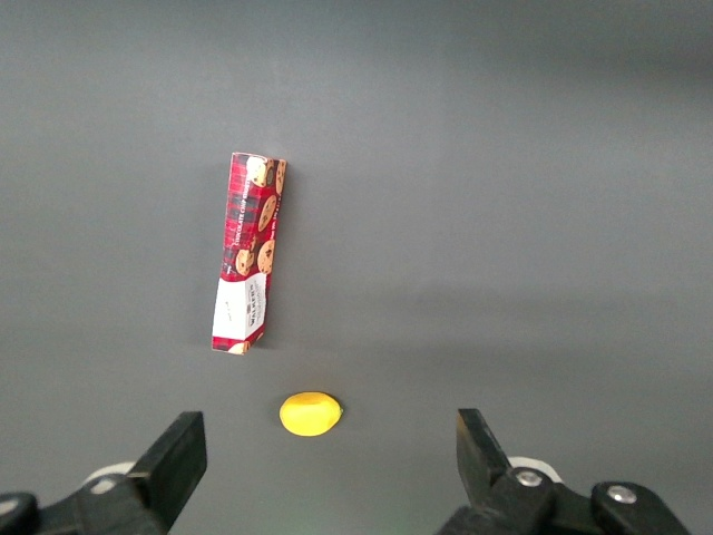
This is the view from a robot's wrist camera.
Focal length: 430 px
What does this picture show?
A red and white cookie box and a yellow lemon-like object lie on a plain grey surface in front of two black gripper fingers.

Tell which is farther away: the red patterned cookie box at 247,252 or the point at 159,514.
the red patterned cookie box at 247,252

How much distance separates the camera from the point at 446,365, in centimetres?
60.2 cm

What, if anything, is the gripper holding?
Nothing

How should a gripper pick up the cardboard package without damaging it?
Gently, across its narrow sides

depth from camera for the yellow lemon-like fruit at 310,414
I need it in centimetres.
57.2 cm

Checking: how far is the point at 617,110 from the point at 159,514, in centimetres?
62.7 cm

